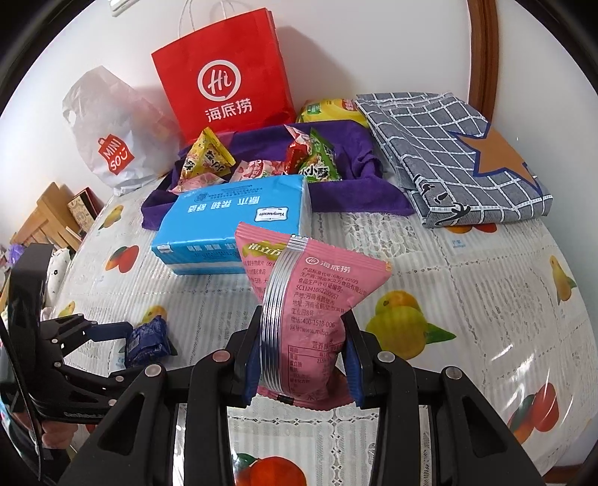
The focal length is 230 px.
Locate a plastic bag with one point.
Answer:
(112, 127)

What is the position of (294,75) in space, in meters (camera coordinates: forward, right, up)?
(0.386, -0.019, 0.385)

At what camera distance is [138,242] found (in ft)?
0.96

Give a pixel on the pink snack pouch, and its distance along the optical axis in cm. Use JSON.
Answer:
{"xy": [310, 299], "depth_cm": 9.3}

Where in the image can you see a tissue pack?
(232, 221)

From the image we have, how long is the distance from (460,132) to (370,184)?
26.2cm

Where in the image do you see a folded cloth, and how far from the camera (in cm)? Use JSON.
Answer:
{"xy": [449, 157], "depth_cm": 26.6}

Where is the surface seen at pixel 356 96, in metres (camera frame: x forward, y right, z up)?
(0.421, 0.121, 0.356)

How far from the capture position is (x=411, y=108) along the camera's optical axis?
1.122 feet

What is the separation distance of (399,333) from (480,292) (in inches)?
3.76

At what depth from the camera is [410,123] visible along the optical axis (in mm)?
331

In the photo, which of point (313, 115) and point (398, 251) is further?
point (313, 115)

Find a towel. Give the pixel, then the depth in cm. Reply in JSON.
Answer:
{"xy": [359, 202], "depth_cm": 24.5}

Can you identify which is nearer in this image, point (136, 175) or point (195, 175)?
point (195, 175)

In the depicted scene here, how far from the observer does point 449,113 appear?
310 millimetres

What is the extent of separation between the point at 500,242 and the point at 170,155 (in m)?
0.59

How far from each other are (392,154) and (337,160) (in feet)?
0.27

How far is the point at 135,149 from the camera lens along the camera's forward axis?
0.34 m

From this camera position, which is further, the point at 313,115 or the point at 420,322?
the point at 313,115

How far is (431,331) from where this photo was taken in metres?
0.16

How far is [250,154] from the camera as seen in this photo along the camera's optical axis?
386 mm

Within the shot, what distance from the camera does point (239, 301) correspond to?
0.21 metres

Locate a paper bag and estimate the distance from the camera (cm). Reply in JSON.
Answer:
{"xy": [224, 86], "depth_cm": 31.2}
